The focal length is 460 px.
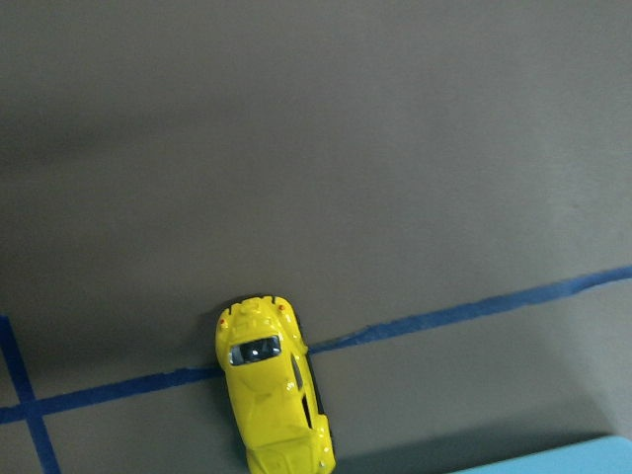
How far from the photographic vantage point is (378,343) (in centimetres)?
26.4

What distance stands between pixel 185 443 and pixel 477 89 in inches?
10.36

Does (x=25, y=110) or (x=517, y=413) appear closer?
(x=25, y=110)

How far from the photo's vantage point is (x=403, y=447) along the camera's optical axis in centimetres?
27.1

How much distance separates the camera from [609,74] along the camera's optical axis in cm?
24.8

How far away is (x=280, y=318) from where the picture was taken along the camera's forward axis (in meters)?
0.242

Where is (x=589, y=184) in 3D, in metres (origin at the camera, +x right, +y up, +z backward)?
(0.152, 0.029, -0.255)

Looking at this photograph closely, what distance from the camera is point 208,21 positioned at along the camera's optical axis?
0.243 m

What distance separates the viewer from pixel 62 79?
0.809 feet

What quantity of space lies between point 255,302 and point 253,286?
1.4 cm

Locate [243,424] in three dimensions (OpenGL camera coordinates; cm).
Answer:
(-3.8, -9.7, -23.6)

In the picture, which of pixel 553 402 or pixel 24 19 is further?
pixel 553 402

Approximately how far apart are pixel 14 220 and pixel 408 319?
230 millimetres

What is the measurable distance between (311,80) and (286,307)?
124mm

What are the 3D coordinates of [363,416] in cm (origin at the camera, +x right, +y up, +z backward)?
(2.7, -10.6, -26.9)

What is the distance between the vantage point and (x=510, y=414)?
0.269m

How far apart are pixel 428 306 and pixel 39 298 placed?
8.77 inches

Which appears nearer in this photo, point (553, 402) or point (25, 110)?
point (25, 110)

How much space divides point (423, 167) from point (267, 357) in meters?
0.132

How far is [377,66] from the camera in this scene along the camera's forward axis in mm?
248

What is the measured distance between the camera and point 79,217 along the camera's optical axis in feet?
0.838
